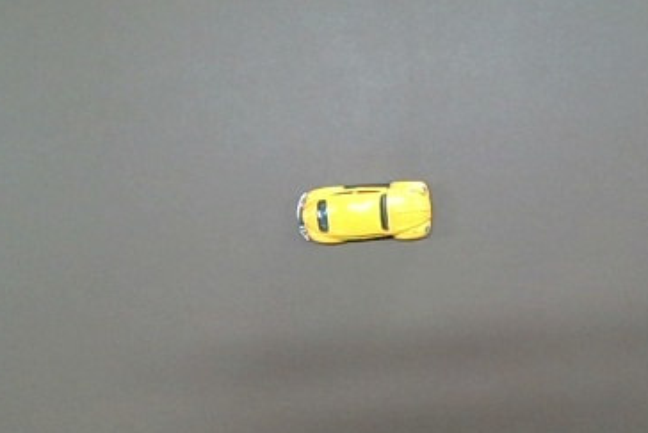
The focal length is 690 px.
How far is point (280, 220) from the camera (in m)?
0.588
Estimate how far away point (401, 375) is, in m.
0.598
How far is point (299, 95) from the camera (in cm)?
57.6
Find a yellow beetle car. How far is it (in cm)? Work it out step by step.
Location: (349, 212)
Edge pixels: (297, 216), (431, 209)
Apparent size = √((431 − 297)² + (216 − 209)²) = 134 px
Physical size ≈ 10.8 cm
Distance = focal length × physical size / apparent size = 690 × 10.8 / 134 = 55.6 cm
